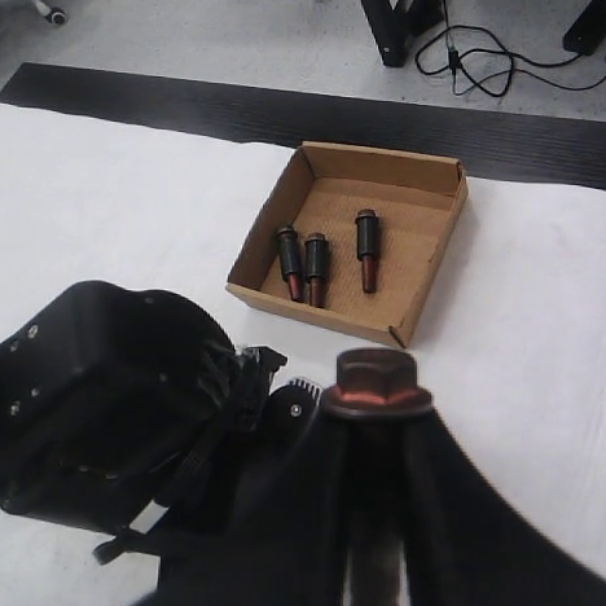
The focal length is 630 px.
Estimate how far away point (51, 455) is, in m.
0.221
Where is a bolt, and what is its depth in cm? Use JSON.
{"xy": [376, 385], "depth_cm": 10.9}
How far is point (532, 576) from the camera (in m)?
0.066
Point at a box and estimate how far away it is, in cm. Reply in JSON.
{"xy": [408, 207], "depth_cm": 54.9}
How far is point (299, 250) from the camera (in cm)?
55.3
